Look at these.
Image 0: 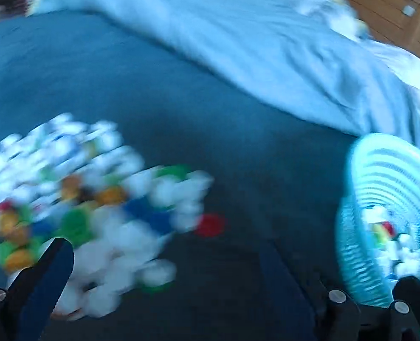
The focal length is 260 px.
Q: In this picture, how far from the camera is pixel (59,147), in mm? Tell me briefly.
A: 323 mm.
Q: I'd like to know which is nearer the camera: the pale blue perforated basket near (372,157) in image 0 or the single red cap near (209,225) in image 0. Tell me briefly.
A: The single red cap is in front.
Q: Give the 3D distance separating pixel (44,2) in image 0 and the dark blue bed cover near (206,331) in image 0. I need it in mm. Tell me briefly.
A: Around 1303 mm, point to point.
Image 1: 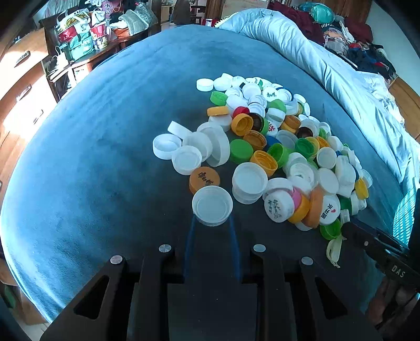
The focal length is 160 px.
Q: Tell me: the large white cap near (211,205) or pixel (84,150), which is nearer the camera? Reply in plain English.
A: The large white cap near (211,205), by the look of it.
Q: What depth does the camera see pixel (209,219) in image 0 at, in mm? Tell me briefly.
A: Depth: 329 mm.
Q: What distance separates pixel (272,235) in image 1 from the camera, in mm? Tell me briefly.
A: Maybe 141 mm.
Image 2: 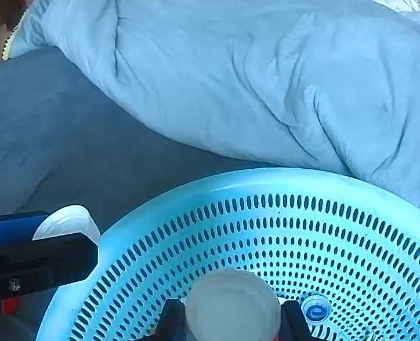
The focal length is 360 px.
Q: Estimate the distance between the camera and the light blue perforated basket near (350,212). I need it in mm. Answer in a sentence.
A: The camera is 314 mm from the light blue perforated basket near (350,212).
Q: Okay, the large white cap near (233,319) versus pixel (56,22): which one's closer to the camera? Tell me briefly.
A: The large white cap near (233,319).
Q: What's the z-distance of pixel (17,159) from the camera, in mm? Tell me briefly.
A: Estimated at 651 mm.
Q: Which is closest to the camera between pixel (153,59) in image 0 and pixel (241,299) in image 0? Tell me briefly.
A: Pixel (241,299) in image 0, it seems.
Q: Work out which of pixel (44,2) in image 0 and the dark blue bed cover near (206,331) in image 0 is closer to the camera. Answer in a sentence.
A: That would be the dark blue bed cover near (206,331) in image 0.
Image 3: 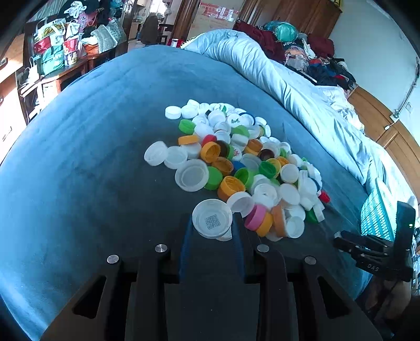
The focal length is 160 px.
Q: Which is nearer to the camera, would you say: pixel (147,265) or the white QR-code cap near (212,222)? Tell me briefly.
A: Pixel (147,265), by the look of it.
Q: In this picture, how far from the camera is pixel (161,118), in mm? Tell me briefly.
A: Somewhere near 269 mm.
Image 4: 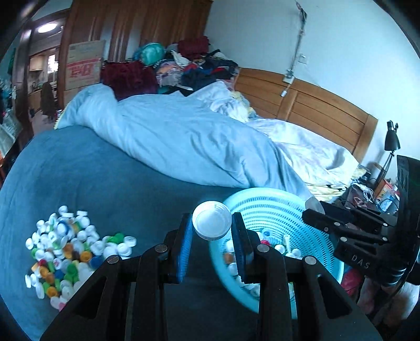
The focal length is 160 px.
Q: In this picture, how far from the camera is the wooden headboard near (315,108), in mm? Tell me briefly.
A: Its depth is about 967 mm.
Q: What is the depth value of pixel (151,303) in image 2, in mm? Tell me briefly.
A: I'd estimate 332 mm.
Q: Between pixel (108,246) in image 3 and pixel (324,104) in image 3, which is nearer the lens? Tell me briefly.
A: Pixel (108,246) in image 3 is closest.
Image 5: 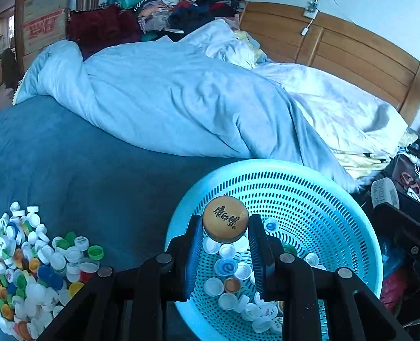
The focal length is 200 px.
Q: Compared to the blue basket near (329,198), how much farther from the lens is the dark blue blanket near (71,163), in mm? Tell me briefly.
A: I'd say 116 mm.
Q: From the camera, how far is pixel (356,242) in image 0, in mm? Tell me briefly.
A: It's about 280 mm away.
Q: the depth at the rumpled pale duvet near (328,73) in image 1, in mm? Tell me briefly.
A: That's 403 mm.
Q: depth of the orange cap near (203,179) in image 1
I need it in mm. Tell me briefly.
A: Somewhere near 149 mm.
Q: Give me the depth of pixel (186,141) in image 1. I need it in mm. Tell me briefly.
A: 163 mm or so.
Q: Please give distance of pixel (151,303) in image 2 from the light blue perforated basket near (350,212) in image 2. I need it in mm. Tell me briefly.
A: They're about 213 mm apart.
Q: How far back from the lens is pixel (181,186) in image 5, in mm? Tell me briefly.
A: Maybe 457 mm.
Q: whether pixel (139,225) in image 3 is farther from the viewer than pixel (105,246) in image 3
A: yes
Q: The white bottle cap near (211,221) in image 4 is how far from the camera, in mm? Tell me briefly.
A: Around 120 mm.
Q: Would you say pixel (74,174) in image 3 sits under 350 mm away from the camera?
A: yes
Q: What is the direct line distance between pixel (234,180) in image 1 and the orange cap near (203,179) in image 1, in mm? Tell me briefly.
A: Estimated: 28 mm.
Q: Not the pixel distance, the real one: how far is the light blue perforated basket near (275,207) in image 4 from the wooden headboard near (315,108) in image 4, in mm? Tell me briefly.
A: roughly 1015 mm
